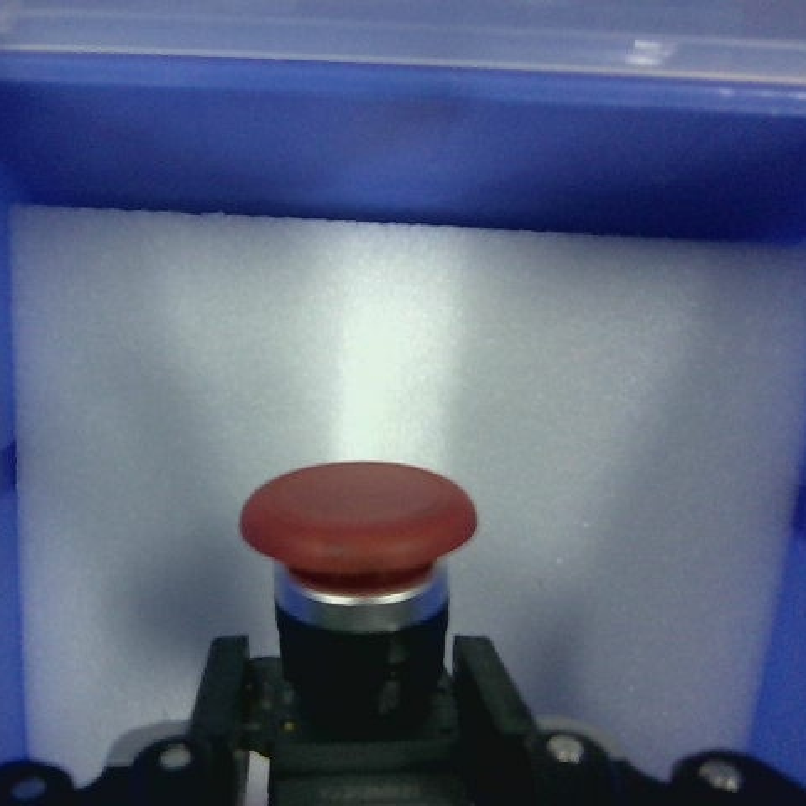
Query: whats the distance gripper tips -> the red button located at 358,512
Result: ~4.4 cm
